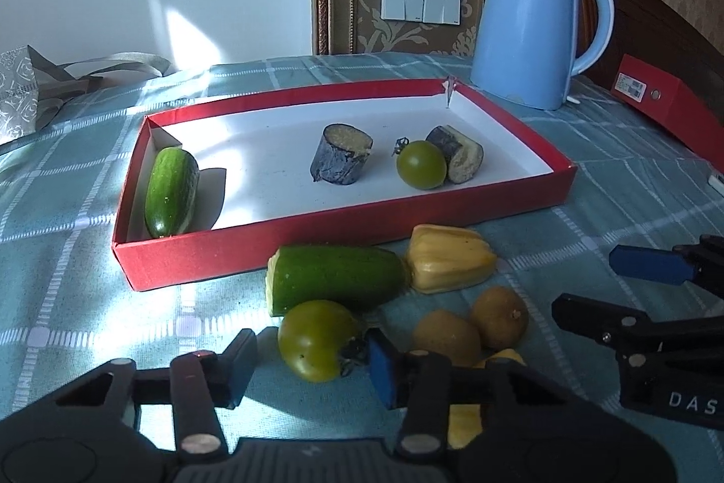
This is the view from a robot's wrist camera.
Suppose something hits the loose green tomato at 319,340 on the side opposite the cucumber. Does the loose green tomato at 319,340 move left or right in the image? Left
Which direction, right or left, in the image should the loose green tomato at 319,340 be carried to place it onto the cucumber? Left
